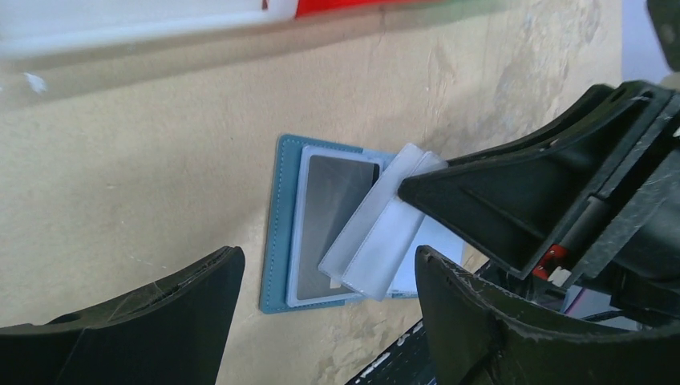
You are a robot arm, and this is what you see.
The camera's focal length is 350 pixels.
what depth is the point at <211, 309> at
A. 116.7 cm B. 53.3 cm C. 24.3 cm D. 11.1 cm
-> D. 11.1 cm
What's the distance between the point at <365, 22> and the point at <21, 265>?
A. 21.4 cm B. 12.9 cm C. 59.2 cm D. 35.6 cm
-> A. 21.4 cm
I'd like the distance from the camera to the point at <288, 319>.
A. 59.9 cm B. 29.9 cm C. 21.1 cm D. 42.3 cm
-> C. 21.1 cm
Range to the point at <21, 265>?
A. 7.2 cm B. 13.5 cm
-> B. 13.5 cm
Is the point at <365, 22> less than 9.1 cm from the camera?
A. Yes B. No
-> B. No
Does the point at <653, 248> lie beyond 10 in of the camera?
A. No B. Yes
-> A. No
